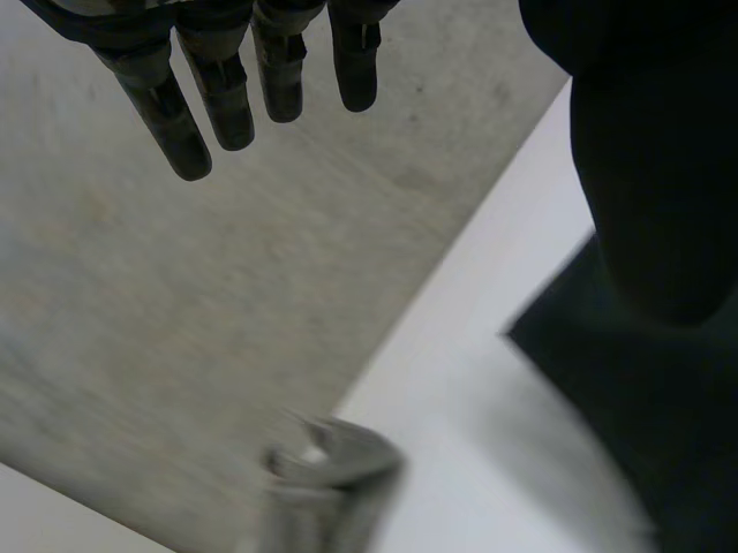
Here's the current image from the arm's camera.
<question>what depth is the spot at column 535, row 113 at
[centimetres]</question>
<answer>About 66.3 cm.</answer>
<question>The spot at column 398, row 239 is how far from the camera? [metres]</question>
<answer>Its depth is about 0.638 m.</answer>
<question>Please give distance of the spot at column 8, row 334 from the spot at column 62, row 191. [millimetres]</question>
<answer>187 mm or so.</answer>
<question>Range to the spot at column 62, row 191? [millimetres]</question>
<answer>About 548 mm.</answer>
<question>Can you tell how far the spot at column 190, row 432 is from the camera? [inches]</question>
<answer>Roughly 23.7 in.</answer>
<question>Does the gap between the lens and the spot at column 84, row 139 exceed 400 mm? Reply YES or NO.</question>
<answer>YES</answer>
